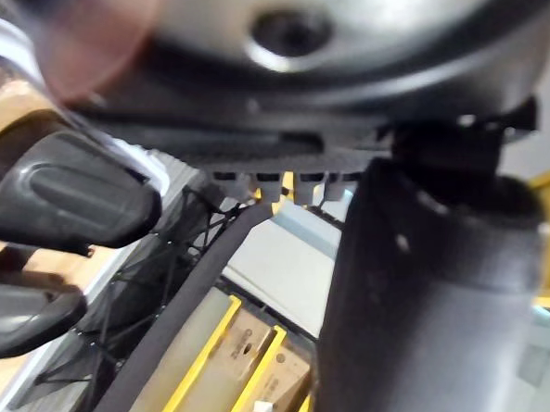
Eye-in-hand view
I want the one farther from the camera, the spot at column 454, row 161 or the spot at column 26, row 323. Tell me briefly. The spot at column 26, row 323.
Along the viewing direction, how far away is the spot at column 432, row 5, in centimetres? Answer in a sentence. Its depth is about 3.9 centimeters.
Please estimate how far the spot at column 432, row 5 lies from the spot at column 71, row 231. (in centimetres) Tell me briefly. 48.6 centimeters or so.
distance the spot at column 26, row 323 and the spot at column 435, row 366
(in centimetres) Answer in a sentence. My estimate is 54.1 centimeters.
Looking from the camera, how much further away is the spot at column 71, row 231 than the spot at column 435, row 366, in centimetres? Tell me briefly. Around 36.2 centimeters deeper.
The spot at column 175, row 120 is less than 6.9 centimeters from camera, true? Yes or no? Yes
